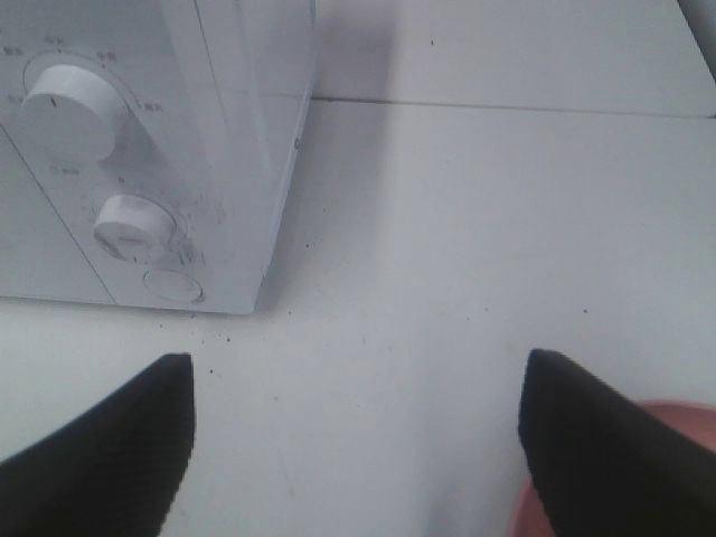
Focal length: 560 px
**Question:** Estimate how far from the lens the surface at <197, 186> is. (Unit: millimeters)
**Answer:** 276

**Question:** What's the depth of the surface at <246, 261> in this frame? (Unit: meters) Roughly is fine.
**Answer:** 0.34

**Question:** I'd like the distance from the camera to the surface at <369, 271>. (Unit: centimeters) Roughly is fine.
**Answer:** 41

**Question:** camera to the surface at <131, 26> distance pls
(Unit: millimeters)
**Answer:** 213

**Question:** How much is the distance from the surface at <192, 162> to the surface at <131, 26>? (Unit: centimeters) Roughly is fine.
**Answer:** 7

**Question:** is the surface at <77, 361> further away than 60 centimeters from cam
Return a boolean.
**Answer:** False

